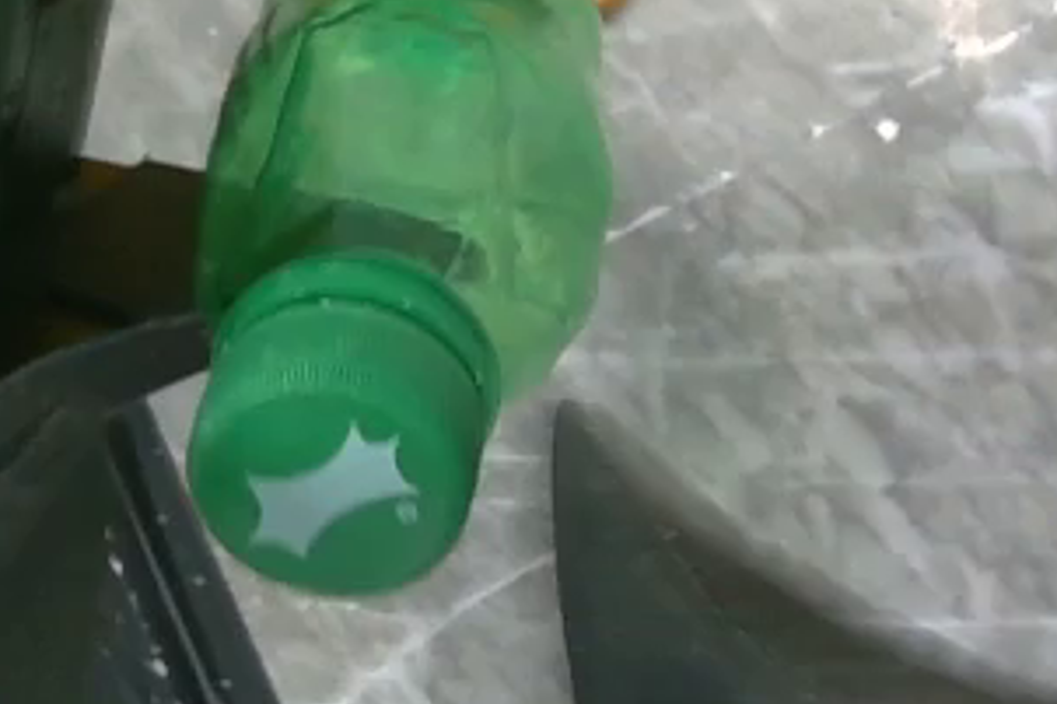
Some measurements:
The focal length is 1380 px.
### What's the distance between the green bottle located at x=404, y=166 and the green cap located at x=351, y=404?
A. 4 centimeters
B. 9 centimeters
C. 18 centimeters
A. 4 centimeters

### the green cap how wide
Use centimeters. Round it.
3 centimeters

### Which one is deeper in the image, the green bottle or the green cap?
A. the green cap
B. the green bottle
B. the green bottle

